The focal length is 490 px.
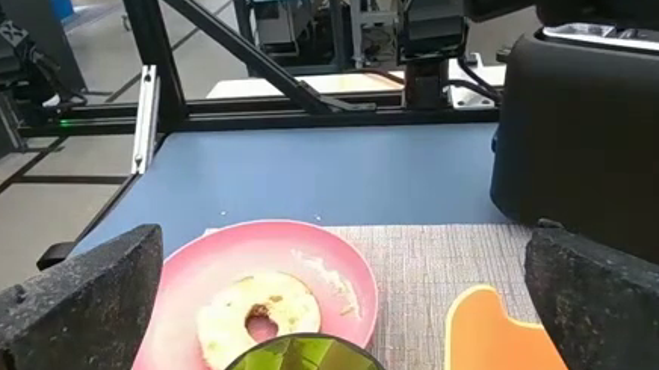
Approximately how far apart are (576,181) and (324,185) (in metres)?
0.25

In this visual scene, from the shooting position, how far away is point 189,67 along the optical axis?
2.96 metres

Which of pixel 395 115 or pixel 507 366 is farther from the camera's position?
pixel 395 115

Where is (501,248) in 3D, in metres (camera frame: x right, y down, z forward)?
(0.144, 0.053, 0.430)

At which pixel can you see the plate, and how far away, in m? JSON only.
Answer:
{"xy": [303, 248], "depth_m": 0.436}

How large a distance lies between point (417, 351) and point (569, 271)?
0.29 metres

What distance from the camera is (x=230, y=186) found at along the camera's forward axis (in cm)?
55.9

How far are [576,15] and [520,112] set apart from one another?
243 mm

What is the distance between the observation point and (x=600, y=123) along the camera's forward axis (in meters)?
0.34

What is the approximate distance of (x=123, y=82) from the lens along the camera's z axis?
3095mm

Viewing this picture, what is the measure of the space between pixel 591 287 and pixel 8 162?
10.046 ft

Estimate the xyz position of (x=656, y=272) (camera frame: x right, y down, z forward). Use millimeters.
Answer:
(52, 14, 83)

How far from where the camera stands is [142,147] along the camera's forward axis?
620mm

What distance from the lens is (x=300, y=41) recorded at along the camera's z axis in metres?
2.84

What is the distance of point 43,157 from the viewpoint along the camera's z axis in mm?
2561

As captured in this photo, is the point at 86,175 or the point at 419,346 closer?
the point at 419,346

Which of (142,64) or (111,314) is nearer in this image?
(111,314)

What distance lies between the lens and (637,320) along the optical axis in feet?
0.26
